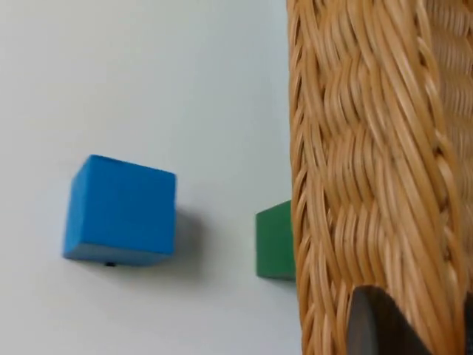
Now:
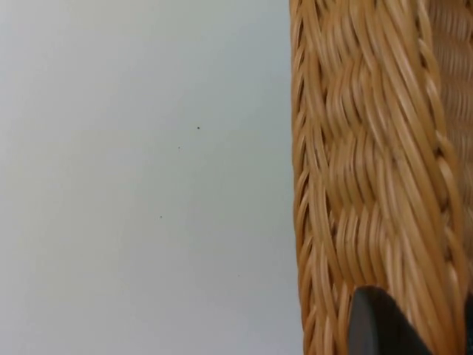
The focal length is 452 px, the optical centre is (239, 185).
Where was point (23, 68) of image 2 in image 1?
out of view
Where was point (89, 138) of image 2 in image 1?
out of view
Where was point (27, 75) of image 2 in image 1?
out of view
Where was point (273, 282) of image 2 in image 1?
out of view
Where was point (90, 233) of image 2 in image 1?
out of view
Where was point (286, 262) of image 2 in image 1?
out of view
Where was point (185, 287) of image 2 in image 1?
out of view
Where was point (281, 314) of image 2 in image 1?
out of view
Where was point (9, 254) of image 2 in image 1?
out of view
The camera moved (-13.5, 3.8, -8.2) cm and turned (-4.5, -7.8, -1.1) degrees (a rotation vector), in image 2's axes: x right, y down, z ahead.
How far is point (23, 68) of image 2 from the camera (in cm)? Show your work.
Match in image 1: out of view, so can't triangulate
Depth by eye ≈ 29.2 cm
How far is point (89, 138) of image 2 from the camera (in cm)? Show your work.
Match in image 1: out of view, so can't triangulate
Depth by eye ≈ 30.0 cm
